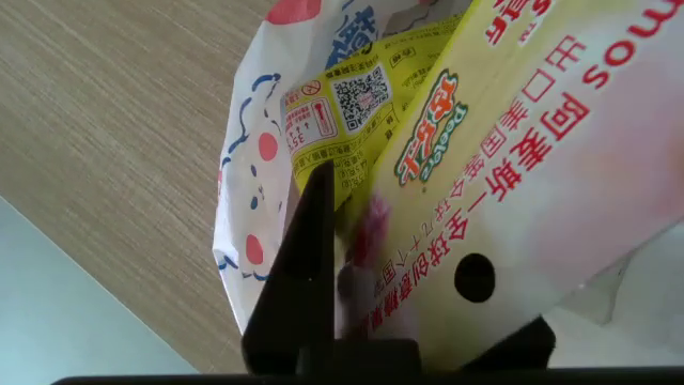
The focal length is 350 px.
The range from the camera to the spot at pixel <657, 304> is 134 millimeters.
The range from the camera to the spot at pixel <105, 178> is 228 millimeters.
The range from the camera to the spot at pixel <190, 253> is 216 millimeters.
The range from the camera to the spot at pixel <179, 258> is 217 millimeters.
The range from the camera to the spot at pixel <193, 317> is 214 millimeters.
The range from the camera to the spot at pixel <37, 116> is 238 millimeters.
